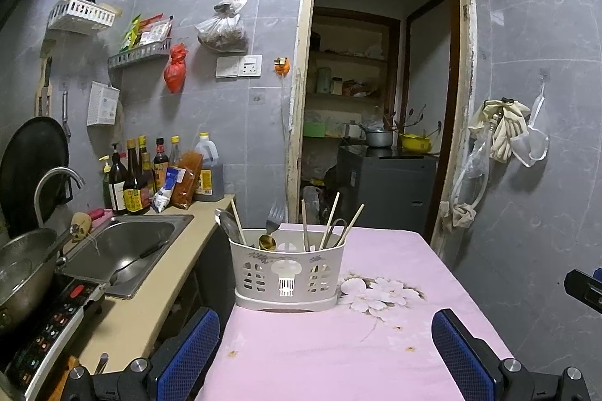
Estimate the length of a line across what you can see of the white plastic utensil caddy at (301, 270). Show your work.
Actual span ≈ 17.5 cm
Endpoints: (233, 269), (339, 271)
Span in pixels = √((339 - 233)² + (271 - 269)²) = 106 px
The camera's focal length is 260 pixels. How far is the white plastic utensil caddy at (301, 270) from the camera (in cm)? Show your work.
Depth = focal length × actual span / span in pixels = 260 × 17.5 / 106 = 42.9 cm
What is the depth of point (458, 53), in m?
0.83
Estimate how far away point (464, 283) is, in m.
1.12
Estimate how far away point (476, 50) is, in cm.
76.1
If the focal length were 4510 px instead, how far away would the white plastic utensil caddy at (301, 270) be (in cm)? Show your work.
Depth = focal length × actual span / span in pixels = 4510 × 17.5 / 106 = 744.6 cm
